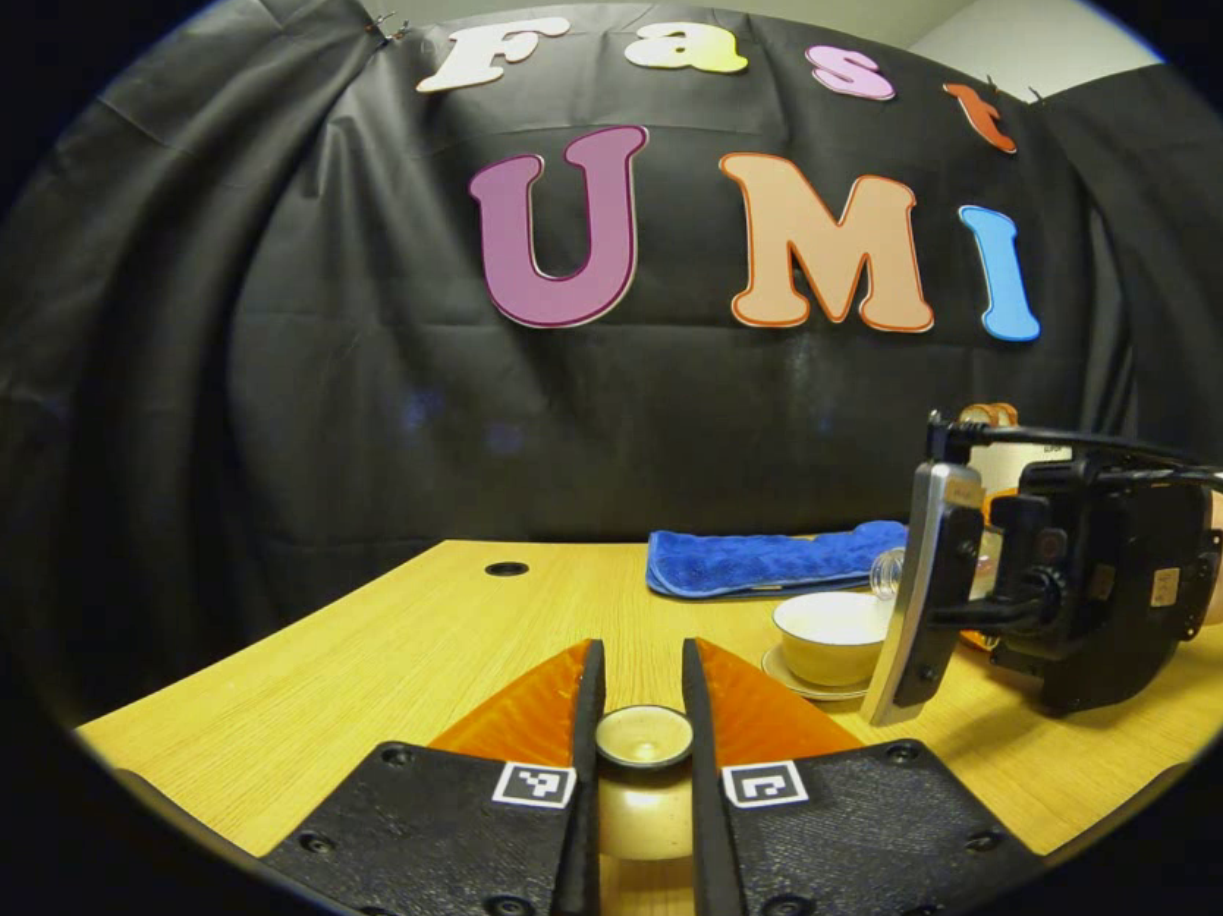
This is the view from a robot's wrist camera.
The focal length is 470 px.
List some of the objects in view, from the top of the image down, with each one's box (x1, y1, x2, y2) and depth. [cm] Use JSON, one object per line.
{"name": "colorful wall letter", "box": [469, 126, 648, 328], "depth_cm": 59.5}
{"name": "colorful wall letter", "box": [720, 152, 934, 333], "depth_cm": 55.5}
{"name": "colorful wall letter", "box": [958, 205, 1040, 341], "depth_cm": 58.6}
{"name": "blue towel", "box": [647, 520, 908, 599], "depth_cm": 43.7}
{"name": "white bowl", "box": [773, 591, 890, 686], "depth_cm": 21.8}

